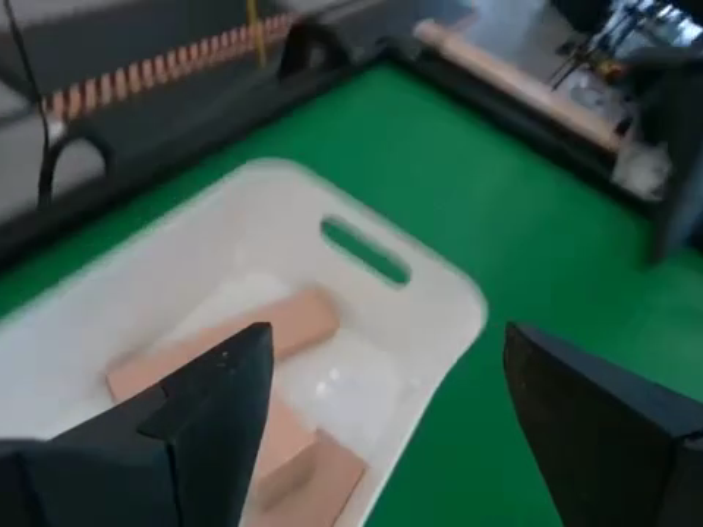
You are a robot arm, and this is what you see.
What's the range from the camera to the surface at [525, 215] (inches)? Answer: 16.8 in
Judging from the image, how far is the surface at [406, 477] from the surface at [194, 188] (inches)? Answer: 9.2 in
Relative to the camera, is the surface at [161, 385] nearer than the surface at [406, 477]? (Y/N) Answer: Y
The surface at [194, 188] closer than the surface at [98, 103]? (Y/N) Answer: Y
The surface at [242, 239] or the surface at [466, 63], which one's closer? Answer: The surface at [242, 239]
